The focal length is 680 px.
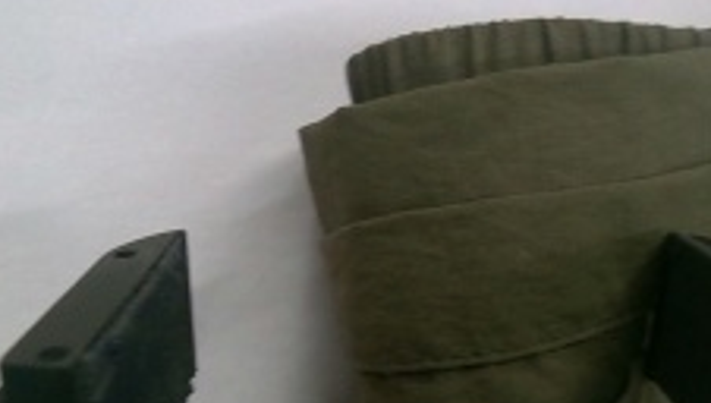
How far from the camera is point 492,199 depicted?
0.085 metres

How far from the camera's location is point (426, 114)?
8.5cm

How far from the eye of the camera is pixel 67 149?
0.119 meters

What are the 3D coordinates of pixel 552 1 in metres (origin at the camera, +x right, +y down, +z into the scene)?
(0.055, -0.056, 0.198)

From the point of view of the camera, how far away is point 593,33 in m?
0.095

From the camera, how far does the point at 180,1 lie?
14.2cm

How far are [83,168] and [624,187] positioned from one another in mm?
88

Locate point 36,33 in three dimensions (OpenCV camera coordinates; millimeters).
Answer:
(-58, -30, 126)

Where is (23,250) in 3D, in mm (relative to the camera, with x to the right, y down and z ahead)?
(-54, 8, 109)

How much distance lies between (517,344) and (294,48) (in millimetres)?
90

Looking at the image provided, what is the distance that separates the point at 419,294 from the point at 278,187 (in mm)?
57

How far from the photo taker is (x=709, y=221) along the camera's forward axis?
0.314 ft

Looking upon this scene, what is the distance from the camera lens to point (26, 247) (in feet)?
0.359

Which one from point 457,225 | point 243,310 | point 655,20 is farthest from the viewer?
point 655,20

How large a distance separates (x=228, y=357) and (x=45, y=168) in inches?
1.76

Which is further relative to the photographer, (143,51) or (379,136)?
(143,51)

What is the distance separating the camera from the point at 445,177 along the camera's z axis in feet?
0.278

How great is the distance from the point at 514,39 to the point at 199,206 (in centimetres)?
6.4

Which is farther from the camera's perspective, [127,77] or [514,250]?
[127,77]

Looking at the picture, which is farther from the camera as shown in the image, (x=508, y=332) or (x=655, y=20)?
(x=655, y=20)

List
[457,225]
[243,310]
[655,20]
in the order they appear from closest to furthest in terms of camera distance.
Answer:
[457,225]
[243,310]
[655,20]

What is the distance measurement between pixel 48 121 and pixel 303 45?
2.23 inches

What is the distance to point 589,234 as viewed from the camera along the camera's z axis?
8.8 centimetres
